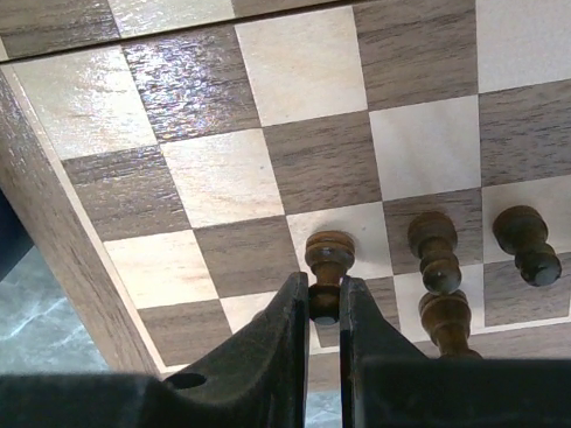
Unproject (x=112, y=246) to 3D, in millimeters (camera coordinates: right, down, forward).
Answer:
(-56, 11, 174)

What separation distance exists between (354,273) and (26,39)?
116mm

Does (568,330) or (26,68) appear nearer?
(26,68)

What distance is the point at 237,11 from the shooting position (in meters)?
0.13

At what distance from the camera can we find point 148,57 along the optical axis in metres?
0.14

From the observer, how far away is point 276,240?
0.547 feet

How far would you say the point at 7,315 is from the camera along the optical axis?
9.09 inches

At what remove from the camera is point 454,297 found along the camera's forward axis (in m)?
0.17

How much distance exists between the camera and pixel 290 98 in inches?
5.57

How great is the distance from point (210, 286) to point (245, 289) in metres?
0.01

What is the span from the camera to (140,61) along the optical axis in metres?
0.14

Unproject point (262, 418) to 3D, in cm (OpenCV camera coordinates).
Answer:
(-0.3, 2.3, 5.8)

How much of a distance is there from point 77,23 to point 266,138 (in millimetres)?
56

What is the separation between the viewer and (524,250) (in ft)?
0.45

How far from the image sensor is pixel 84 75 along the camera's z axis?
0.14 metres

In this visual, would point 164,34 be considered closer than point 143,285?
Yes

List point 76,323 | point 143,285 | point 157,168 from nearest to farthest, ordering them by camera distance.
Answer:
point 157,168
point 143,285
point 76,323

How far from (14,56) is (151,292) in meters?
0.08

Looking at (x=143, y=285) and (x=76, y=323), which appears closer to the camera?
(x=143, y=285)

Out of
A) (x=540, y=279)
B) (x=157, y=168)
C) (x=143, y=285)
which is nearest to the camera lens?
(x=540, y=279)

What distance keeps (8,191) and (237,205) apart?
70 millimetres

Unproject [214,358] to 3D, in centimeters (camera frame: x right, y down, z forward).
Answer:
(-1.2, 2.4, 8.7)

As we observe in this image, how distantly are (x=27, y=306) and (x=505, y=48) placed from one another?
0.21 m
